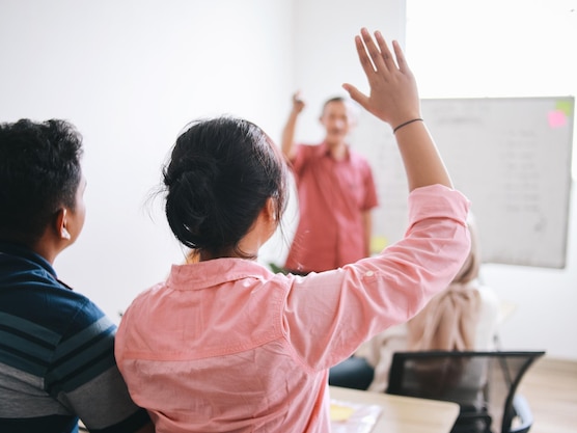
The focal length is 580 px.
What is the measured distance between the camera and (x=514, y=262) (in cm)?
335

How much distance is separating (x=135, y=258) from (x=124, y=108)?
612 millimetres

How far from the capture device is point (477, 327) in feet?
5.85

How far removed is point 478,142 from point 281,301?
2921 millimetres

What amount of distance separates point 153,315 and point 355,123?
2.72 m

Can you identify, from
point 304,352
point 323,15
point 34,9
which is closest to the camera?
point 304,352

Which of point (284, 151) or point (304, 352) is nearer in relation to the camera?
point (304, 352)

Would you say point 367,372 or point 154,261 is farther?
point 154,261

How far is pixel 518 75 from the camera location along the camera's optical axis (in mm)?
3037

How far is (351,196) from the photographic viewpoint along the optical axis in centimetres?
328

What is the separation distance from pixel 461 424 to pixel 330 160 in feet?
6.11

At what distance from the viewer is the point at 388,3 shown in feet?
6.36

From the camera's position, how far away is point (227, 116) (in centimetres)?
80

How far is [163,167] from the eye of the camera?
0.85 meters

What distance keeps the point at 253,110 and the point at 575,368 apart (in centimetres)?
246

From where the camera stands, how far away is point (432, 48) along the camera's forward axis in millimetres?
2292

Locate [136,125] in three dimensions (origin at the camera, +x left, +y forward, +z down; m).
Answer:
(0.62, 2.37, -0.37)

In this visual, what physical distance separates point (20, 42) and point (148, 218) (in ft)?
2.93

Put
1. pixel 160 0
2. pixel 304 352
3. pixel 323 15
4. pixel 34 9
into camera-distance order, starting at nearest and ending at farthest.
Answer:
pixel 304 352 → pixel 34 9 → pixel 160 0 → pixel 323 15

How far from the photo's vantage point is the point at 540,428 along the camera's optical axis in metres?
2.85

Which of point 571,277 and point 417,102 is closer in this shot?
point 417,102

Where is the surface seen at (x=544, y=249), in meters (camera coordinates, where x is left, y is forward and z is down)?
(-1.46, 3.28, 0.19)

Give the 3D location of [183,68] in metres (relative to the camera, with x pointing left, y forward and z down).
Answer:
(0.48, 2.65, -0.67)
